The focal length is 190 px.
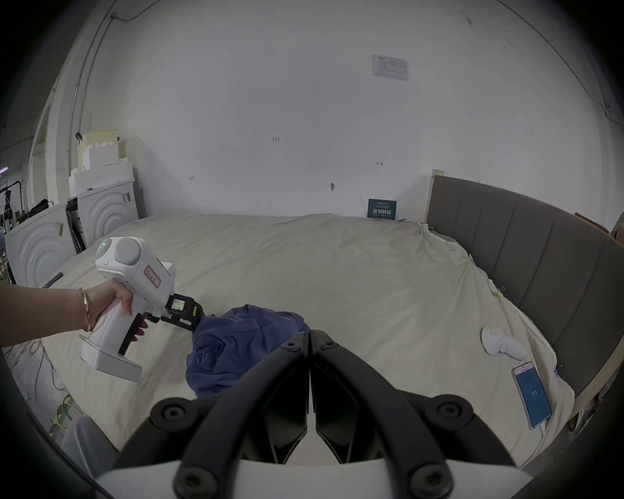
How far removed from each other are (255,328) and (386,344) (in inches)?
9.30

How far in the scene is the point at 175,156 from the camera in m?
1.093

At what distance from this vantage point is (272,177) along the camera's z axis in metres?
1.110

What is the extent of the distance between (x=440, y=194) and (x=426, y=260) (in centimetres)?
48.9

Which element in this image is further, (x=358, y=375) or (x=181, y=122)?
(x=181, y=122)

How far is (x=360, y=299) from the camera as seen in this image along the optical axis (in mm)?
438

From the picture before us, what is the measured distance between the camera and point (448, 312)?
36.1 cm

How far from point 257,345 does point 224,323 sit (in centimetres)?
6.1

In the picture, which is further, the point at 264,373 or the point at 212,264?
the point at 212,264

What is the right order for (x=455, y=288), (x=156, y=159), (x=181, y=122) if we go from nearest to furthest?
(x=455, y=288) < (x=181, y=122) < (x=156, y=159)

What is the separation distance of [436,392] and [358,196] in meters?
1.047

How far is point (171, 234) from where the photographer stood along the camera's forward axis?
31.93 inches

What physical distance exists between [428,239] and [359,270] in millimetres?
429

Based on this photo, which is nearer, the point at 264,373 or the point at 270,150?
the point at 264,373

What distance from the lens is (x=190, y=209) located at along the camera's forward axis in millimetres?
1247

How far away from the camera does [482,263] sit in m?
0.501

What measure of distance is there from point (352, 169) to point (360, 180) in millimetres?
78

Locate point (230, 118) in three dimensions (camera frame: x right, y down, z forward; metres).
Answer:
(-0.515, -0.818, 0.974)

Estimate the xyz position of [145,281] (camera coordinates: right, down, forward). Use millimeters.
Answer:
(-237, 46, 208)

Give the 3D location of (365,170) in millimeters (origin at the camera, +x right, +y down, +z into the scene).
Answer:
(310, -456, 1040)

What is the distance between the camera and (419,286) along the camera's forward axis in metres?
0.461

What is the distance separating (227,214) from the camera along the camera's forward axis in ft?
4.049

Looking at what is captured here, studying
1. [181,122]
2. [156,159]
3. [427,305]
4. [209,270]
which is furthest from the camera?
[156,159]
